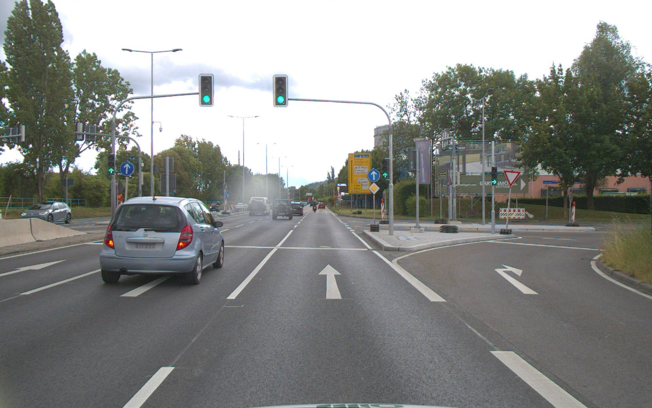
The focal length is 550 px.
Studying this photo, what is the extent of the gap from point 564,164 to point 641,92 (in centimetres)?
831

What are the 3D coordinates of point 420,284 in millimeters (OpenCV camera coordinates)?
(1731, 1547, 10598)

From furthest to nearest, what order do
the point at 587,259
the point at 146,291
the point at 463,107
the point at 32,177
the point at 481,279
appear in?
the point at 32,177
the point at 463,107
the point at 587,259
the point at 481,279
the point at 146,291

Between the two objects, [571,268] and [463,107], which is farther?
[463,107]

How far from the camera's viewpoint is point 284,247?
61.8ft

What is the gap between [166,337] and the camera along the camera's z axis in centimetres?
627

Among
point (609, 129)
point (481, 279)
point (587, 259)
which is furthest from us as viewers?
point (609, 129)

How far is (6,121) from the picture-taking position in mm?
44753

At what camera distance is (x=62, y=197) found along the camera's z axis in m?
69.5

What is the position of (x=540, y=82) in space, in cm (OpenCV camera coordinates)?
(1878, -1015, 4930)

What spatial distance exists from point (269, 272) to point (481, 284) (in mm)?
4529

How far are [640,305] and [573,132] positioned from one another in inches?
1596

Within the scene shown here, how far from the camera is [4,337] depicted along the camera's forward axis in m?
6.18

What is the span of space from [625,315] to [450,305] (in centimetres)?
246

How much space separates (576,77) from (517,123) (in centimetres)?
617

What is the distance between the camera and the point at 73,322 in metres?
6.98

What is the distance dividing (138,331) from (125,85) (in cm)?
7340

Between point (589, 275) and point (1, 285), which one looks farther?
point (589, 275)

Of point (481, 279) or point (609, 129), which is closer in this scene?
point (481, 279)

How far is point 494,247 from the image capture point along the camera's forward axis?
20.3 meters

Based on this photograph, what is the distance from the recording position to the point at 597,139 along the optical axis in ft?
150

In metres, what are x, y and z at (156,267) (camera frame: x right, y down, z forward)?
(-2.89, 1.04, 9.04)

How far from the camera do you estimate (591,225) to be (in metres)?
40.6
